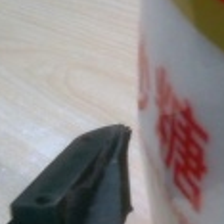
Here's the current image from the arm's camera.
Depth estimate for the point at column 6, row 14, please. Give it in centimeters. 42
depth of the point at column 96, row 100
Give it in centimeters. 28
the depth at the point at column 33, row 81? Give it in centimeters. 32
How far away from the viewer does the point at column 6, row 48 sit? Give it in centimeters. 36
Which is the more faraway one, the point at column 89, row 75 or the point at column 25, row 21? point at column 25, row 21
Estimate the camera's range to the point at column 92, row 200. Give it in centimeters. 8
